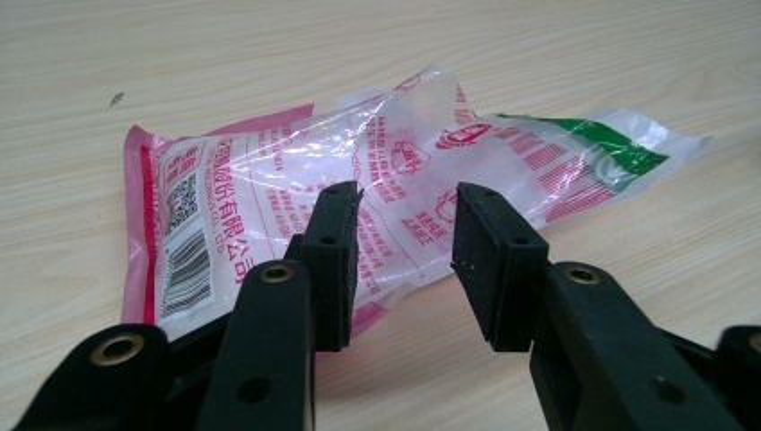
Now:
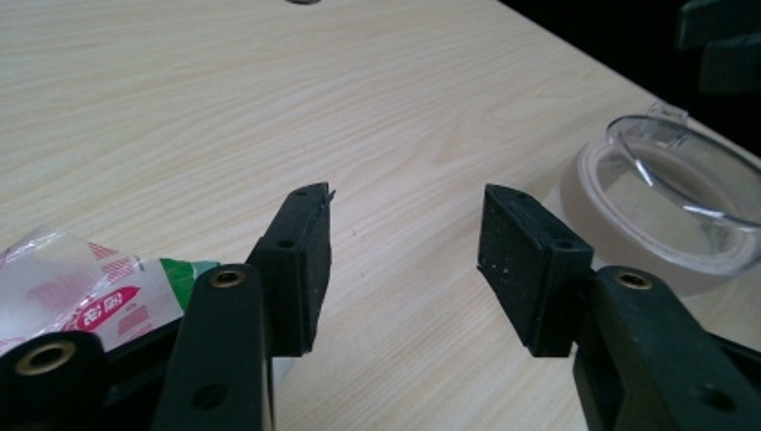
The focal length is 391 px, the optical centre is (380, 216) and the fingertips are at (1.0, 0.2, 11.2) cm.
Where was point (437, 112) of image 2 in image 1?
[684, 59]
